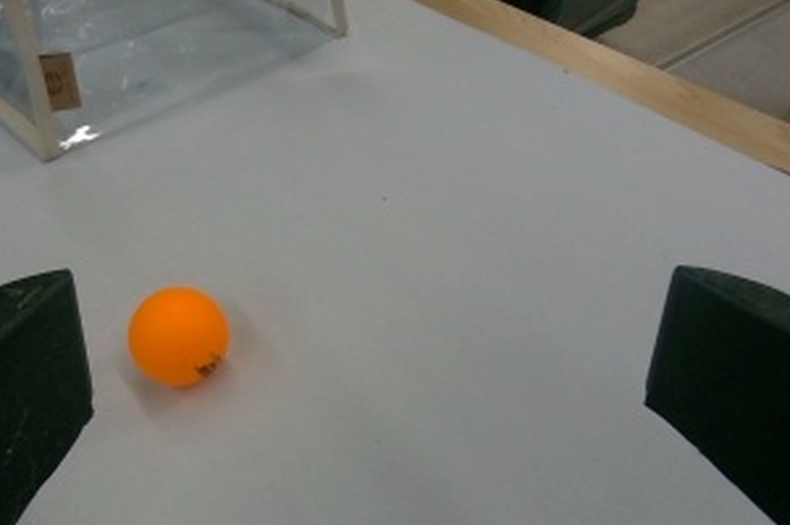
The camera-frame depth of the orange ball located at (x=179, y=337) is 0.220 metres.
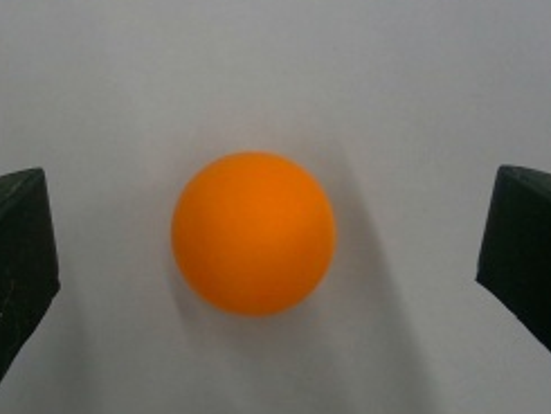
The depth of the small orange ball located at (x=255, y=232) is 0.108 metres.
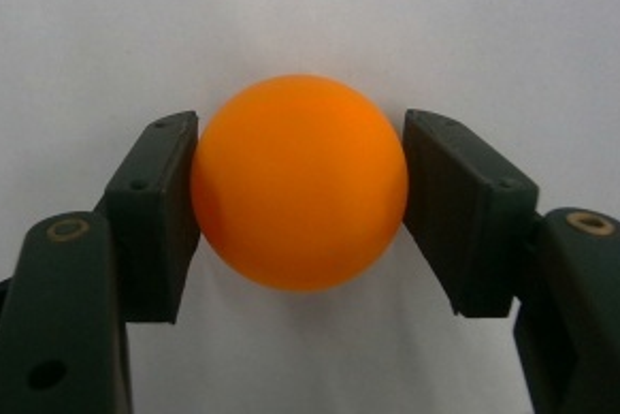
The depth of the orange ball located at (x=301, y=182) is 0.074 metres.
